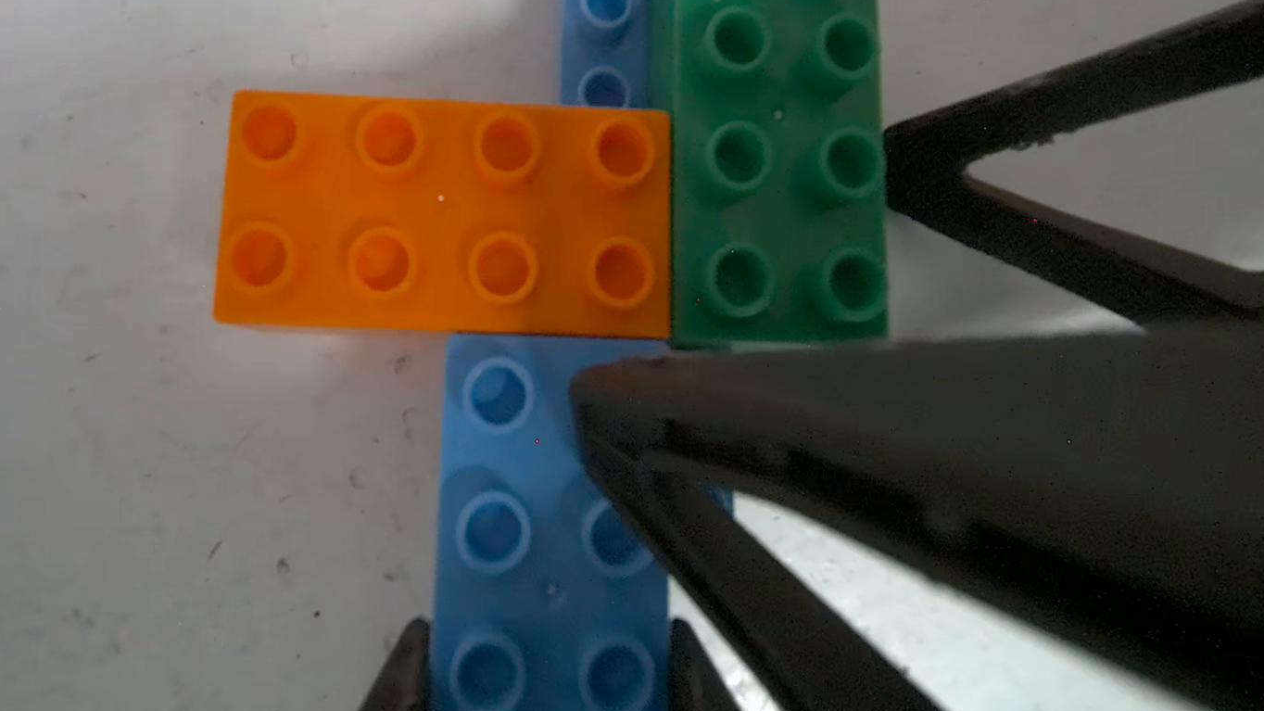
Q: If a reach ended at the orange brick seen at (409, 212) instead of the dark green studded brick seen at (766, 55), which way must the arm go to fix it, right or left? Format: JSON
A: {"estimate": "right"}
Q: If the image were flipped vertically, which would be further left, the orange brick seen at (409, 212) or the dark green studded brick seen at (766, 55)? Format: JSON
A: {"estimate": "the orange brick"}
